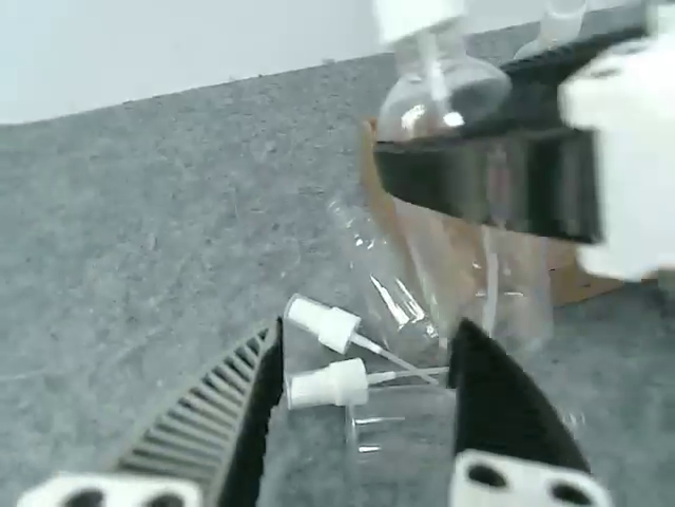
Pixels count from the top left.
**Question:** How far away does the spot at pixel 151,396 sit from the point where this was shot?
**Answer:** approx. 234 mm

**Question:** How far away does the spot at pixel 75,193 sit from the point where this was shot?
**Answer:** approx. 316 mm

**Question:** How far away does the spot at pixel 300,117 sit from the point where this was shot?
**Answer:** approx. 364 mm

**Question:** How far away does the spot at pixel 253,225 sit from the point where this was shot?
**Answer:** approx. 296 mm

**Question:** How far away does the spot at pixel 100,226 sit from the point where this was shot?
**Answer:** approx. 298 mm

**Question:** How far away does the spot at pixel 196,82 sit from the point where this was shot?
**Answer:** approx. 408 mm

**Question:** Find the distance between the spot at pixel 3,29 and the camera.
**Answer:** approx. 347 mm

